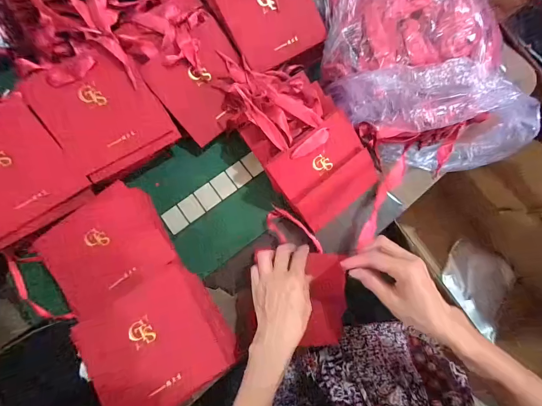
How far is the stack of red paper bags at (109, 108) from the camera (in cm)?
41.5
